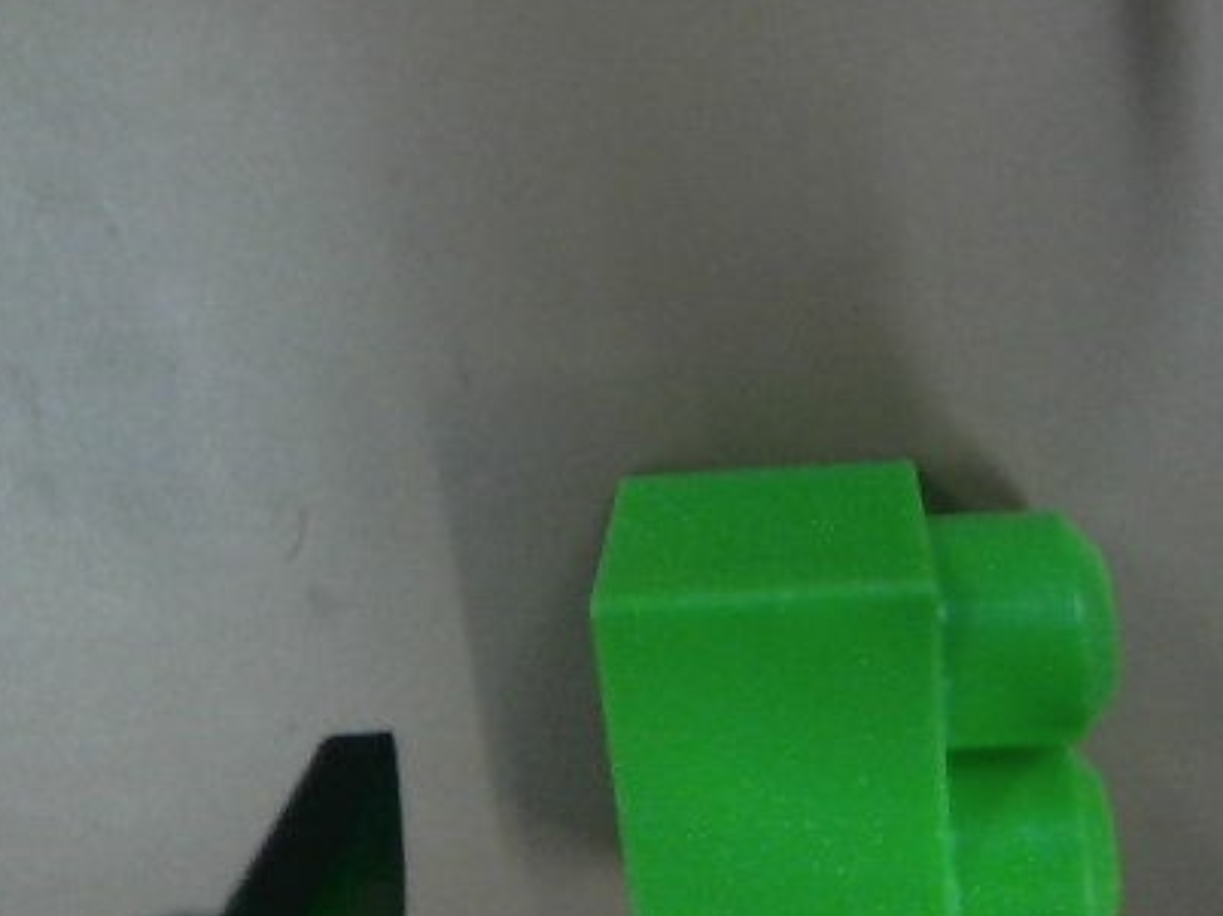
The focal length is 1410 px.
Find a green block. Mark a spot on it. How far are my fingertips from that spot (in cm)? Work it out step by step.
Where the fingertips would meet: pixel (822, 762), depth ≈ 16.0 cm
Green block: pixel (856, 680), depth ≈ 15.3 cm
Forward = object depth - fingertip depth = 15.3 - 16.0 = -0.7 cm
Right of the fingertips ≈ 0.3 cm
Down from the fingertips ≈ -1.1 cm
Distance = √(forward² + right² + down²) = √((-0.7)² + 0.3² + (-1.1)²) = 1.3 cm
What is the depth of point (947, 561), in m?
0.164
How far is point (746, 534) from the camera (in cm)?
16.4
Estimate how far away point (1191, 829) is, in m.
0.194
